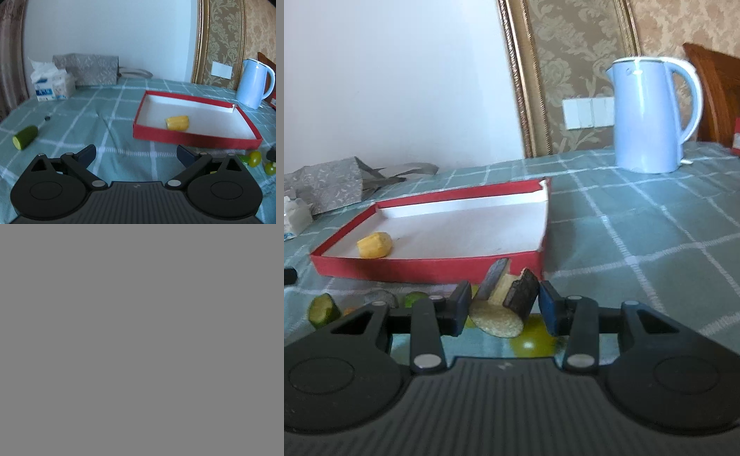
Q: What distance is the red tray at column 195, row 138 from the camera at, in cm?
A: Around 21.8 centimetres
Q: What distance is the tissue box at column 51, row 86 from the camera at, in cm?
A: Around 34.6 centimetres
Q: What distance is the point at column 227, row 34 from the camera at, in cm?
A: Around 54.0 centimetres
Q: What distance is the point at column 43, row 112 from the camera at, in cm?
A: Around 30.3 centimetres
